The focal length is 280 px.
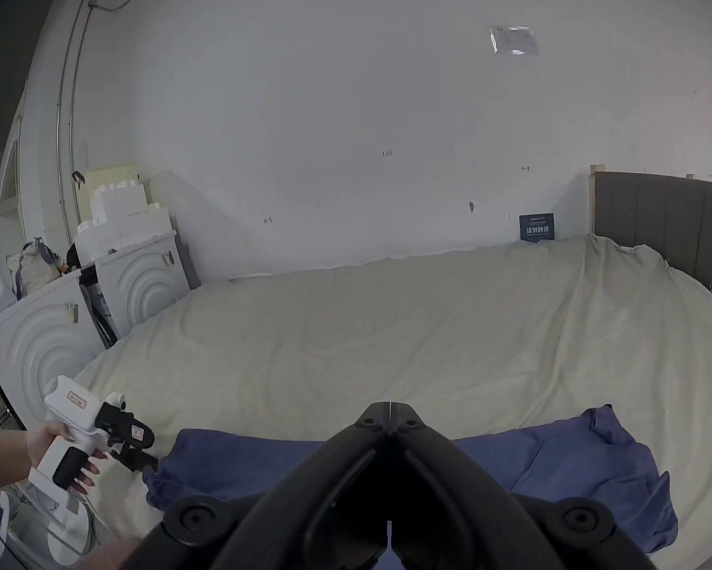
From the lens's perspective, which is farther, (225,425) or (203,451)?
(225,425)

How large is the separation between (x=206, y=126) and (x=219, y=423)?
1502 mm

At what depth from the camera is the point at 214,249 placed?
1496mm

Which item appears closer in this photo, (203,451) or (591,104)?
(203,451)

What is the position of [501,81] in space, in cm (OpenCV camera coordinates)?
(60.6, -90.3, 88.6)

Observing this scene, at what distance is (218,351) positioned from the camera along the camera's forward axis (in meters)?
0.666

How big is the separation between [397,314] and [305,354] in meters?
0.239

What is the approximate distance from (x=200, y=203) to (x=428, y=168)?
1.246m

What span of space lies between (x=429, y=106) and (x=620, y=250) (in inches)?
37.68

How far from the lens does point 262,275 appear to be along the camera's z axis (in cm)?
131.8

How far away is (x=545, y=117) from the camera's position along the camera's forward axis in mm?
890

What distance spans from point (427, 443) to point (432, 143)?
123.0 cm

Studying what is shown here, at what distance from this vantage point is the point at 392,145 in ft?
3.633

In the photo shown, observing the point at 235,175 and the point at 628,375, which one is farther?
the point at 235,175

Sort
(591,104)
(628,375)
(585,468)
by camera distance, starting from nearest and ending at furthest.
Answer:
(585,468) → (628,375) → (591,104)

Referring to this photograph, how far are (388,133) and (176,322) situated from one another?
1153 millimetres

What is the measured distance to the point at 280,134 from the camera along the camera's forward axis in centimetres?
119.0

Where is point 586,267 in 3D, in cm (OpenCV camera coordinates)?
(68.3, -5.4, 63.2)

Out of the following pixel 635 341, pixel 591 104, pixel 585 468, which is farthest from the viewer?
pixel 591 104

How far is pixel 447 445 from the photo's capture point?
71 mm

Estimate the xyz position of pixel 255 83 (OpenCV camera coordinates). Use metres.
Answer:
(-0.542, -1.003, 1.112)

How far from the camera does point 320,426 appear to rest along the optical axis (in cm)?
38.8

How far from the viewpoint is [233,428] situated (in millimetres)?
405
